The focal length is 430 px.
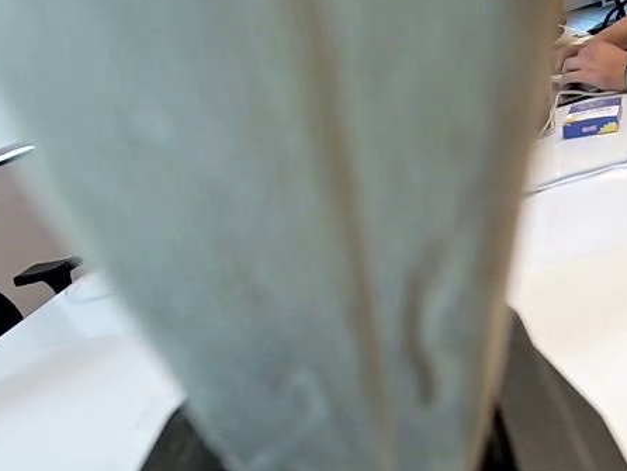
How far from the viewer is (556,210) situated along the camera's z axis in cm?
45.4

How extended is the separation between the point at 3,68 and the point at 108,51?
0.051 feet

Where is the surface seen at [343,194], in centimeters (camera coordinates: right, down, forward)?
(0.3, -0.4, 4.6)

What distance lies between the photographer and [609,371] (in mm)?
244

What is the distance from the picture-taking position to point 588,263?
0.351m

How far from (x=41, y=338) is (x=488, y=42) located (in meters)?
0.775

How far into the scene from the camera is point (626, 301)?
293 mm

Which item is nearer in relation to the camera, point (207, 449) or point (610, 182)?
point (207, 449)

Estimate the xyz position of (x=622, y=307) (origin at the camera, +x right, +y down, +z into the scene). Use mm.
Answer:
(229, 52, 289)

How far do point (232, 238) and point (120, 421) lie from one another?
42.8cm

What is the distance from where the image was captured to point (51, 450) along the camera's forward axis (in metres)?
0.401

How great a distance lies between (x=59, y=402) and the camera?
477 mm

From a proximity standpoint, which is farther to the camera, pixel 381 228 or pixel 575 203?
pixel 575 203

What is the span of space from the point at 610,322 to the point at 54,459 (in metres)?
0.472

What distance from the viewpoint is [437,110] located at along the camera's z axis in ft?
0.140

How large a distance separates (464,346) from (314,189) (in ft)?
0.089

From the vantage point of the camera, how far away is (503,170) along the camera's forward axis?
4.5 centimetres

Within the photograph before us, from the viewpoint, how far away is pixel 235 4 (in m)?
0.042

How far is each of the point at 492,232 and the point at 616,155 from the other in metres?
0.615

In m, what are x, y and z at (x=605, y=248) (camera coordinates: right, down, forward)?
(0.265, 0.010, 0.361)
